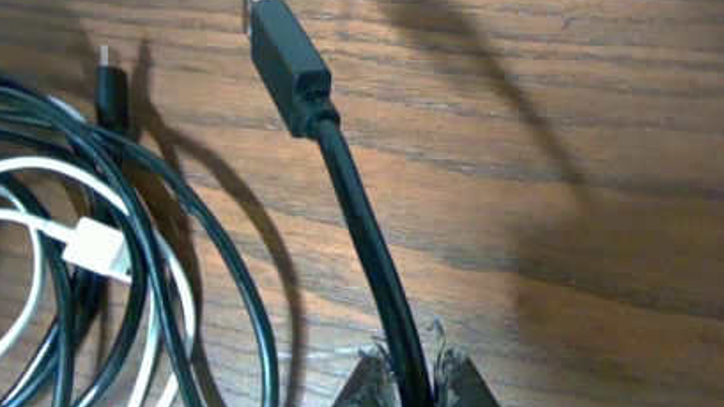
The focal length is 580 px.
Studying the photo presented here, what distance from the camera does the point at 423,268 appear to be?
0.517 feet

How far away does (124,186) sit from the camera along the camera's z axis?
16.9 cm

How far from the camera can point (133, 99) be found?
196mm

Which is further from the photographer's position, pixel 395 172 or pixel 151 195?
pixel 151 195

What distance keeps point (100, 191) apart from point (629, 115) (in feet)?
0.501

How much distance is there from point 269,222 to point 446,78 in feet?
0.221

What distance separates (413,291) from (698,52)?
101 mm

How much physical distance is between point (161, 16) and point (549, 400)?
0.563 ft

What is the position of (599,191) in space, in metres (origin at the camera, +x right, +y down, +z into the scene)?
(0.063, -0.003, 0.149)

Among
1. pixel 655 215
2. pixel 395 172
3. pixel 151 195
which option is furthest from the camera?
pixel 151 195

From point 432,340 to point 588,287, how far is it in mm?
43

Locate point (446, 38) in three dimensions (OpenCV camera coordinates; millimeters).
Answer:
(26, -49, 170)

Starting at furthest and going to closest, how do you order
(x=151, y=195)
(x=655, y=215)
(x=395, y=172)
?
(x=151, y=195), (x=395, y=172), (x=655, y=215)

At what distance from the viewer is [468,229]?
157mm

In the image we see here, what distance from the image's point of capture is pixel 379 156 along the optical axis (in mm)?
168

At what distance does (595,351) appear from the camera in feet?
0.464

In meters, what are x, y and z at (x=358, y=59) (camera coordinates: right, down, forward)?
(-0.001, -0.044, 0.176)

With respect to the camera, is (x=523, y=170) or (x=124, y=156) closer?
(x=523, y=170)

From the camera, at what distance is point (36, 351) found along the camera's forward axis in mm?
177

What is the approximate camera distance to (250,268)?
0.172 meters

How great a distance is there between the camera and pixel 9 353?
18.8cm

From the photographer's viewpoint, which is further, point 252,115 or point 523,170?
point 252,115

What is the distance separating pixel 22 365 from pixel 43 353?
0.053 ft
